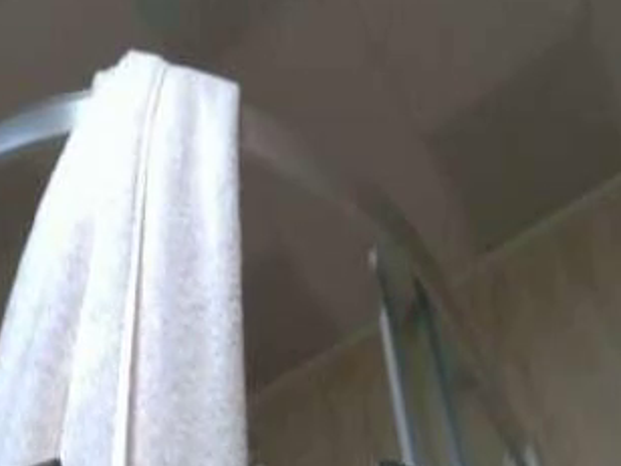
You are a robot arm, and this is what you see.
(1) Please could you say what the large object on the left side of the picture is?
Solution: It is a pale, whitish towel with a raised seam or hem running down it.
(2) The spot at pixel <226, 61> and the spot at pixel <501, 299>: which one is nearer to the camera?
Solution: Closer: the spot at pixel <226, 61>
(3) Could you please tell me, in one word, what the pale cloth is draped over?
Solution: Rail
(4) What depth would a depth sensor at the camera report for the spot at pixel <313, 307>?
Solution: The camera is 1.38 m from the spot at pixel <313, 307>.
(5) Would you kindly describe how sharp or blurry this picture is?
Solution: Blurry and low in detail
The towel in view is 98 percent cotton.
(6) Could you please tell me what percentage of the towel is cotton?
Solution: 98 percent
